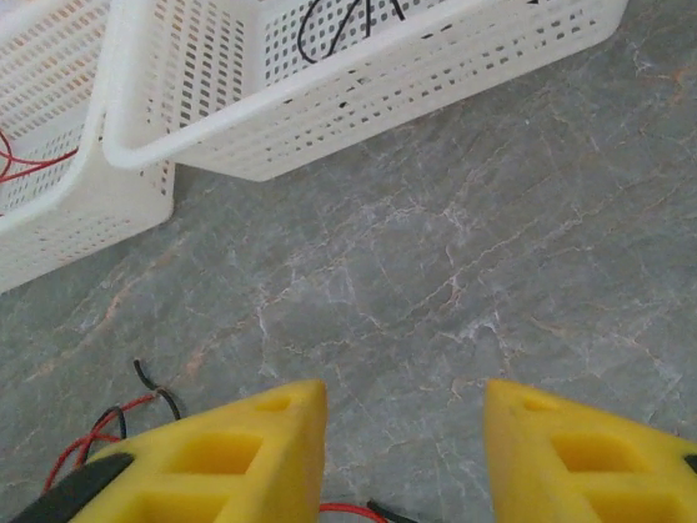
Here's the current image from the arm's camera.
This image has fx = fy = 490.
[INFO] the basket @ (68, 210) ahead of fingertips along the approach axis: 22 centimetres
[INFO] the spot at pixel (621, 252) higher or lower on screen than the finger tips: higher
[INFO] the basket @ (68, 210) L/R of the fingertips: left
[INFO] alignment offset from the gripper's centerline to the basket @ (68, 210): left: 23 centimetres / down: 6 centimetres
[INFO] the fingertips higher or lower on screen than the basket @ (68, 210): lower
